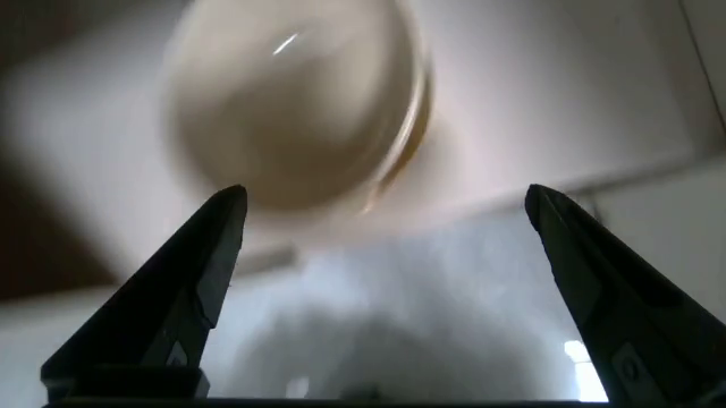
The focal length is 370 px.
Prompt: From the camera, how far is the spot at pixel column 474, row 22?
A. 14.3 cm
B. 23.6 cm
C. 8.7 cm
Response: B. 23.6 cm

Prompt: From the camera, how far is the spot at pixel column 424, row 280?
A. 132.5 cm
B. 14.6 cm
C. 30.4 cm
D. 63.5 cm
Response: D. 63.5 cm

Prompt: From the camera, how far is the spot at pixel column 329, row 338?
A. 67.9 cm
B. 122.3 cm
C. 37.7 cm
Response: A. 67.9 cm

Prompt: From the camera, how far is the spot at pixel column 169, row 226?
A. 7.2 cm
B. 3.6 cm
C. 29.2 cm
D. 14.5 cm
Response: C. 29.2 cm

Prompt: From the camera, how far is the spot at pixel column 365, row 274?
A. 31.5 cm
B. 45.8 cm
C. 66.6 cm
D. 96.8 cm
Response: C. 66.6 cm

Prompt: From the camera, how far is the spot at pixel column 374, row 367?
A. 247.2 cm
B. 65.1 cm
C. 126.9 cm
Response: B. 65.1 cm

